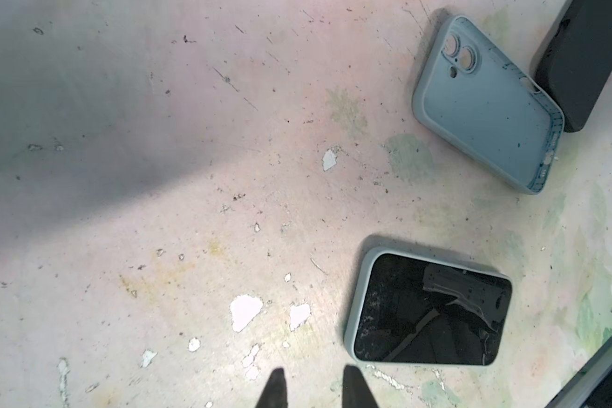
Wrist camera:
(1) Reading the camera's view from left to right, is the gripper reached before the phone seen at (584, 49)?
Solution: yes
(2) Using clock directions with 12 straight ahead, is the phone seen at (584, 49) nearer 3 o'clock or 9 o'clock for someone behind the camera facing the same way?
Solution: 3 o'clock
